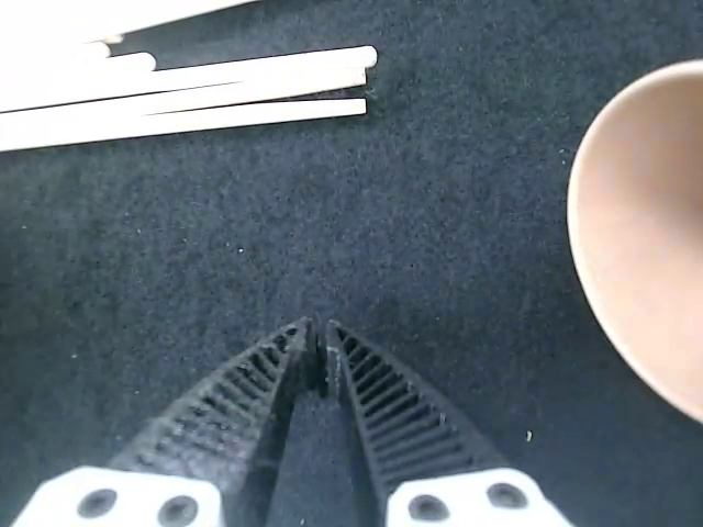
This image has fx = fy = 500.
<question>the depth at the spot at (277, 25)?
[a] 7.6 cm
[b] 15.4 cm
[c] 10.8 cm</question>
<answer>b</answer>
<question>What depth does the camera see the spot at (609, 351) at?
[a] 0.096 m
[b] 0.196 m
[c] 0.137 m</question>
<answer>c</answer>
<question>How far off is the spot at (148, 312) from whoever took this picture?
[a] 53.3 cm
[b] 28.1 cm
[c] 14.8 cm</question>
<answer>c</answer>
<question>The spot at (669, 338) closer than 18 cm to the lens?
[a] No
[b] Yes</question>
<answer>b</answer>
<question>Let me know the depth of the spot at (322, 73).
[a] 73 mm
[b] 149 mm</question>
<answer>b</answer>
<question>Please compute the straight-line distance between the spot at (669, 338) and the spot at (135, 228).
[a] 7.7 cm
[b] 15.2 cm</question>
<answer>b</answer>
